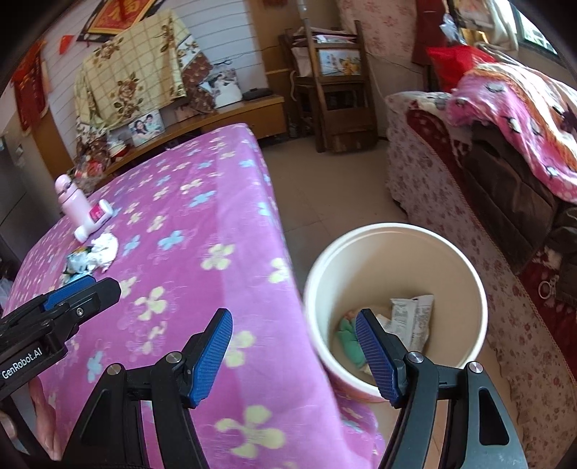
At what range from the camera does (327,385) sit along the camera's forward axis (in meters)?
0.145

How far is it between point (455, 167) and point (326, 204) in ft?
2.024

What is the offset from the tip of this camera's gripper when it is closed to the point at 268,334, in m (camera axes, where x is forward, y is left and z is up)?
(0.042, 0.019, -0.026)

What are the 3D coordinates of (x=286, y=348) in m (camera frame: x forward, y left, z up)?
(0.161, 0.004, -0.071)

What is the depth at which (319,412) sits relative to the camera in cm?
12.5

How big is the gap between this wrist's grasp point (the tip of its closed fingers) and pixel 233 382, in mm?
78

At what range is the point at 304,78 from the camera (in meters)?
1.066

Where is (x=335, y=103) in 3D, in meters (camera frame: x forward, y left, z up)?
(1.180, -0.293, 0.996)

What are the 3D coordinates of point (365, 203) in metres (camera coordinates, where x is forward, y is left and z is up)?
(0.940, -0.334, 0.237)

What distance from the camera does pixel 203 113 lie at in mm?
1185

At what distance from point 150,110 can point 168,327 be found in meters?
1.648

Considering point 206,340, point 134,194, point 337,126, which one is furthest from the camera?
point 337,126

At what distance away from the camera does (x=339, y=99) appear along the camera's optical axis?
45.95 inches

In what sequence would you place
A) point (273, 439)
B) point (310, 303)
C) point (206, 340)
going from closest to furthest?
point (206, 340) < point (273, 439) < point (310, 303)

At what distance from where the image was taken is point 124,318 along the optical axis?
20.0cm

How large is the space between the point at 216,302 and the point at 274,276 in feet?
0.198

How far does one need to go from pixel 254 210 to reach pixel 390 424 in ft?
1.845

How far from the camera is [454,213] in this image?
49.0 cm

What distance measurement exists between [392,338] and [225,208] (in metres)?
0.271

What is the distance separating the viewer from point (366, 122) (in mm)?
1144

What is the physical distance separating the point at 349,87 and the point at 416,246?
1251 millimetres

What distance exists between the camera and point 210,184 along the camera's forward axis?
0.359m

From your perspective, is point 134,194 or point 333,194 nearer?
point 134,194

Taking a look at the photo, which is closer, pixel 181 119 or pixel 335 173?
pixel 335 173

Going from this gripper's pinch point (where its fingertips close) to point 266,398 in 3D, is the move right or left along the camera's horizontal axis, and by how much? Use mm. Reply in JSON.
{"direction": "left", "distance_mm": 19}

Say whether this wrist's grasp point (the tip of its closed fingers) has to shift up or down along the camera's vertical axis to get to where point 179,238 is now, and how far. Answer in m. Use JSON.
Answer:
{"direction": "up", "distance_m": 0.061}
